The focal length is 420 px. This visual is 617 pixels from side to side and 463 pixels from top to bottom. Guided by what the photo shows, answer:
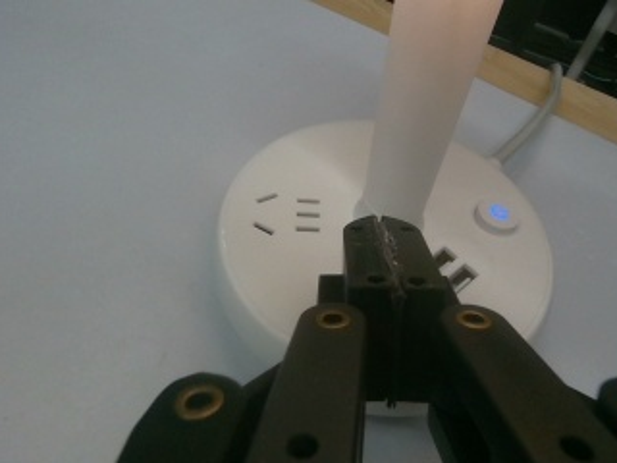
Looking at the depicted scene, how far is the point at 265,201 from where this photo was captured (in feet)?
0.48

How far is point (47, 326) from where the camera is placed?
0.477 feet

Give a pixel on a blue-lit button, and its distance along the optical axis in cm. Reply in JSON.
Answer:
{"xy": [496, 211], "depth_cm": 14.7}

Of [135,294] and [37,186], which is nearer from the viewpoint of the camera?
[135,294]

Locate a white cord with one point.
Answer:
(531,120)

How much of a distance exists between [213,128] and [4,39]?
0.15m

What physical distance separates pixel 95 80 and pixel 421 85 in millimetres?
207

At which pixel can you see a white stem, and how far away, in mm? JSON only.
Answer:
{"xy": [425, 99], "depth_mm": 100}

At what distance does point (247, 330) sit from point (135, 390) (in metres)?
0.04

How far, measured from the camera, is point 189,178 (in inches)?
7.61

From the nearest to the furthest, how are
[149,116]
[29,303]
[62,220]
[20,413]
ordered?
[20,413] < [29,303] < [62,220] < [149,116]

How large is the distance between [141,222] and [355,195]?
89mm

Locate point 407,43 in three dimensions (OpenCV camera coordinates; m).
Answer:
(0.022, -0.042, 0.093)

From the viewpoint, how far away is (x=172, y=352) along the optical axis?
5.57 inches

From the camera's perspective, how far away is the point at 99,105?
0.735 ft

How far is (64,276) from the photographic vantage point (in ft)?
0.52

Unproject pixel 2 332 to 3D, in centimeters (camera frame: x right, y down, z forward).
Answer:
(-10.0, 3.3, 14.3)

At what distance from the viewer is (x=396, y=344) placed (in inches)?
3.07

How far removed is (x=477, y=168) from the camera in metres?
0.17

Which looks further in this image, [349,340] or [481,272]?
[481,272]
